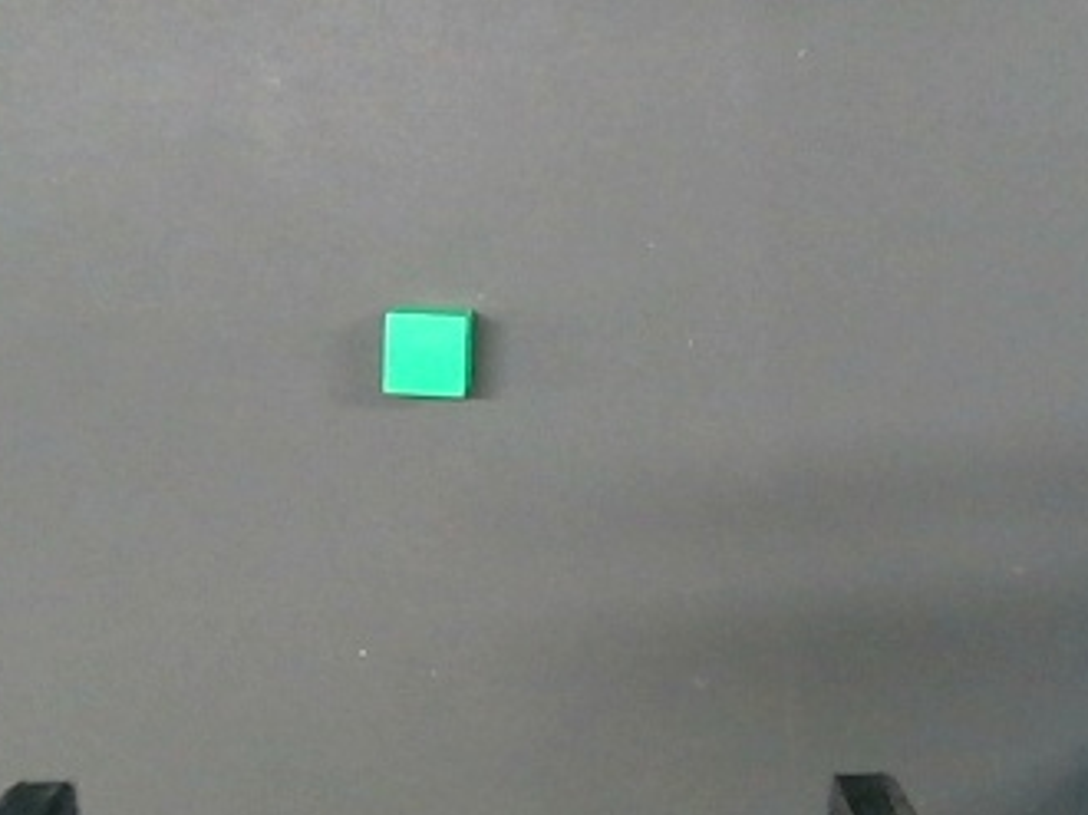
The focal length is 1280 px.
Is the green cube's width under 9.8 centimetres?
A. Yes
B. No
A. Yes
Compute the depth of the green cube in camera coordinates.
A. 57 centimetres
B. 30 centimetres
A. 57 centimetres
